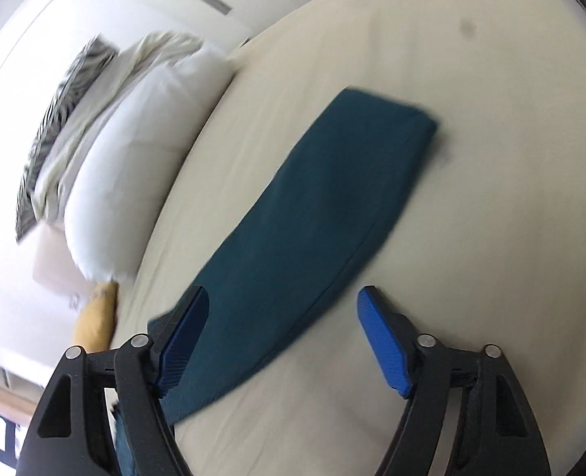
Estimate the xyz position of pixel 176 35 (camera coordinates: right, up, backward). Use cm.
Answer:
(-26.7, 46.6, -39.8)

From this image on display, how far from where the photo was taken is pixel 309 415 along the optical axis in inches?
4.28

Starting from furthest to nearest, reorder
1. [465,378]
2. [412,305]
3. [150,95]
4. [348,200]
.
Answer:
[150,95] → [348,200] → [412,305] → [465,378]

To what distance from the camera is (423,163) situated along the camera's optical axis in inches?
4.74

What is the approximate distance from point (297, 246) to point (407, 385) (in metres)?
0.11

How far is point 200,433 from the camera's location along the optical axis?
159 millimetres

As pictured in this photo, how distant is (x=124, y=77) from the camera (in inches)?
14.08

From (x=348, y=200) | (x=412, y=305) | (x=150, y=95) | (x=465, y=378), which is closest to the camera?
(x=465, y=378)

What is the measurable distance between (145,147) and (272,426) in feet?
1.47

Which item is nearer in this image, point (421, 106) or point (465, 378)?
point (465, 378)

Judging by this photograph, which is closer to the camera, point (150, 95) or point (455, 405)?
point (455, 405)

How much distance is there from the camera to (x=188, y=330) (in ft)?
0.30

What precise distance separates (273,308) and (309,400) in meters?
0.06

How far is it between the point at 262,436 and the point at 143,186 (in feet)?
1.40

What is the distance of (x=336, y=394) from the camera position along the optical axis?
10.5 cm

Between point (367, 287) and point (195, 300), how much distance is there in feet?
0.25

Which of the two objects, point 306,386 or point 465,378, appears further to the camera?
point 306,386

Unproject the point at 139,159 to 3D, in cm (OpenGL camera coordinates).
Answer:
(-27.1, 13.7, -37.6)

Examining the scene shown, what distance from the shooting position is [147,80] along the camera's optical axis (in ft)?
1.24

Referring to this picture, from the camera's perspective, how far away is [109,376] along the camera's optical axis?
0.199ft

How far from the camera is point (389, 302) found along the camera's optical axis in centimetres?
10.7

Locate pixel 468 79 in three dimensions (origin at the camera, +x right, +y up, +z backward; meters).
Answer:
(0.114, 0.099, -0.110)
